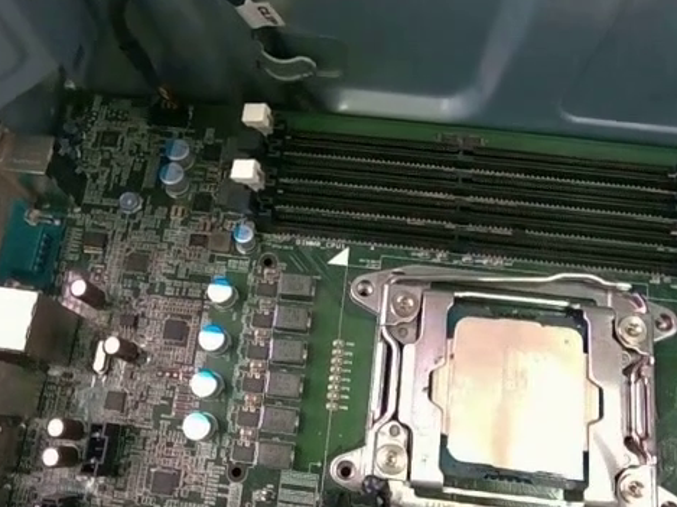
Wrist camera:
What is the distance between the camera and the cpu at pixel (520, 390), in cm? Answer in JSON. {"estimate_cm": 16.8}
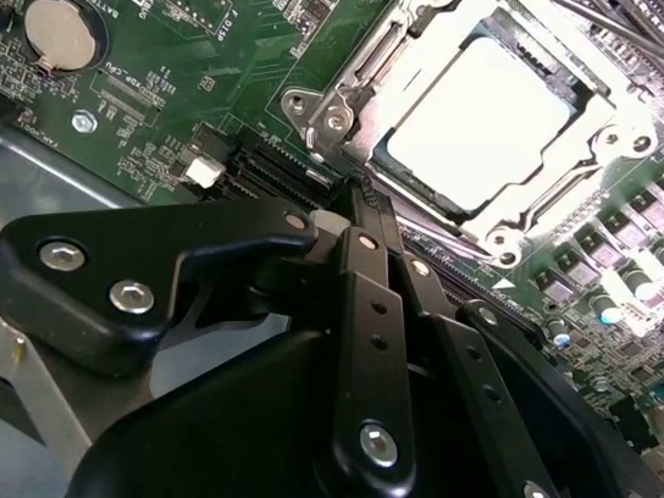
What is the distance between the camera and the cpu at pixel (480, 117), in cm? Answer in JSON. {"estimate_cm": 14.2}
